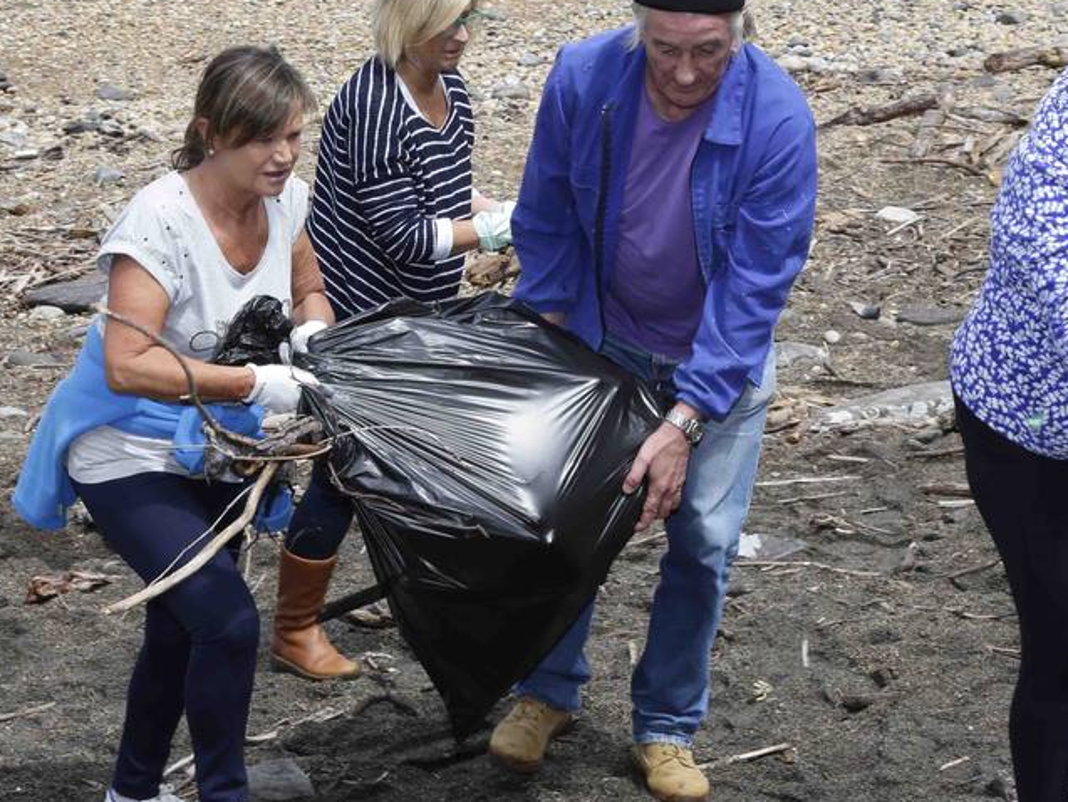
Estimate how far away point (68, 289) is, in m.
7.750
